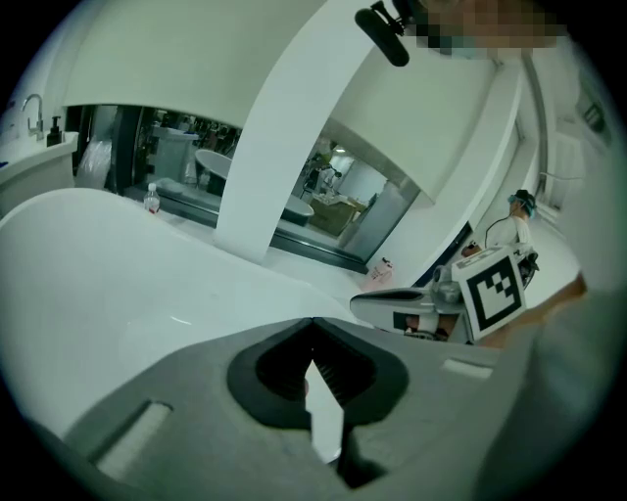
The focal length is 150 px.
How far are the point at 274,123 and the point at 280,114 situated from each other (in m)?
0.029

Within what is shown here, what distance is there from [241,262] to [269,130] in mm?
431

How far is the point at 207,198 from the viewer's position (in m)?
0.835

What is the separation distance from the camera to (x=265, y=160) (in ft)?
1.248

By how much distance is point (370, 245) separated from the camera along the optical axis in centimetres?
112.5

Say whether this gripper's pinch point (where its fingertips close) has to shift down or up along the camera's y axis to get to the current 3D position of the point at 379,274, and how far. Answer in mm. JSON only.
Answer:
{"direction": "down", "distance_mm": 103}

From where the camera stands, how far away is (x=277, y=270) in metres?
0.712

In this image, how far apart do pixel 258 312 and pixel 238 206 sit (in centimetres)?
45.4

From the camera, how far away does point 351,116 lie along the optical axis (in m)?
0.440

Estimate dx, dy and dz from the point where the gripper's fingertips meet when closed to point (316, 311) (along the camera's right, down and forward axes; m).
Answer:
(0.004, 0.222, 0.502)

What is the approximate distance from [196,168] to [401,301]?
1317 mm

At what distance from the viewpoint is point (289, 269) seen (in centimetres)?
75.7

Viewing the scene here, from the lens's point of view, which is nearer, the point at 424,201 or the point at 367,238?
the point at 424,201

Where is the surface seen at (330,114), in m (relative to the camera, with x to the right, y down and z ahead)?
(0.060, -0.490, 0.430)

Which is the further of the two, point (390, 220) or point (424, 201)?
point (390, 220)

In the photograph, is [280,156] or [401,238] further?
[401,238]

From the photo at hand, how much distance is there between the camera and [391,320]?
0.143 metres

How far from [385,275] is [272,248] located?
68.5 centimetres

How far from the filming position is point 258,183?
41.4cm

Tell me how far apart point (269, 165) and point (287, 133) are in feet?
0.344

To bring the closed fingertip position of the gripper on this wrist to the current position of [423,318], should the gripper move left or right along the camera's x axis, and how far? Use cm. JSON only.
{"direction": "right", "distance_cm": 10.0}

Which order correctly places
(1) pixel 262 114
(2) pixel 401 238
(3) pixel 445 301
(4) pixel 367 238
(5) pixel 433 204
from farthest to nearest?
(4) pixel 367 238 → (2) pixel 401 238 → (5) pixel 433 204 → (1) pixel 262 114 → (3) pixel 445 301

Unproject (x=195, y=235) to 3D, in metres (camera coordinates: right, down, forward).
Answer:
(-0.581, -0.065, 0.610)

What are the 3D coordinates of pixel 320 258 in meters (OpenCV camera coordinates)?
(0.044, 0.067, 0.960)

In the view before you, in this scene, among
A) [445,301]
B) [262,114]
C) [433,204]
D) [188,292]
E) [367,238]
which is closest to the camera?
[445,301]

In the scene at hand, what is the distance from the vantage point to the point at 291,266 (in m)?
0.783

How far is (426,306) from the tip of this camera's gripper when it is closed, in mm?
105
